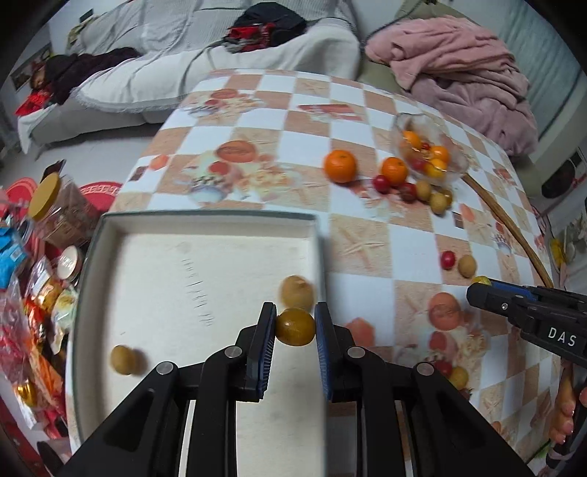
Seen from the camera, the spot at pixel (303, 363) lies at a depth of 161 mm.
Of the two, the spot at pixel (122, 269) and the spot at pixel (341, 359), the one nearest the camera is the spot at pixel (341, 359).
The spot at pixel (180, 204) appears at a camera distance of 214 mm.
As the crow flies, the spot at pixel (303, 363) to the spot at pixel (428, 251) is 177 mm.
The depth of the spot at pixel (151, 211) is 169 mm.
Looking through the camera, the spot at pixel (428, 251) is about 221 mm away.
